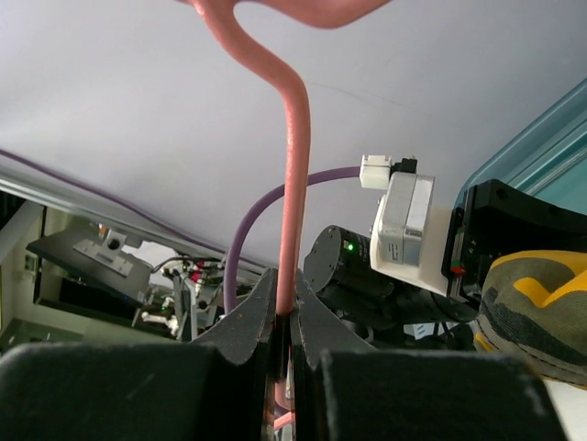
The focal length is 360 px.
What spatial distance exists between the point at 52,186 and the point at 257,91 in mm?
462

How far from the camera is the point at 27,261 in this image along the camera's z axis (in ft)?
13.83

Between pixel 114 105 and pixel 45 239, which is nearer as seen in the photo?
pixel 114 105

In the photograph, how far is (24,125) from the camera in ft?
1.97

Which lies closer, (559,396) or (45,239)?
(559,396)

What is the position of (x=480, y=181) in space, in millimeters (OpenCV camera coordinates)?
(309, -70, 591)

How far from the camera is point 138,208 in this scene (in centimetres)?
72.9

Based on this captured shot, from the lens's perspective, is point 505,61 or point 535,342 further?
point 505,61

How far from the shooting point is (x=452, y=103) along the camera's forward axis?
534mm

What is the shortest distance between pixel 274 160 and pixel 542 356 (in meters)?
0.51

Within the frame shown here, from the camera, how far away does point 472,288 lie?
0.20 meters

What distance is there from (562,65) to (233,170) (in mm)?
515

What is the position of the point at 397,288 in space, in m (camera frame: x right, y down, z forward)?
(0.083, 0.051, 0.286)

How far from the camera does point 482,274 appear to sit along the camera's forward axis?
203 millimetres

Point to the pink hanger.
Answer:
(293,184)

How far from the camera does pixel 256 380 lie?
0.150ft

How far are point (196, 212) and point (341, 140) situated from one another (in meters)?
0.33

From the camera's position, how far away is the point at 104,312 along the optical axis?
4.67 metres
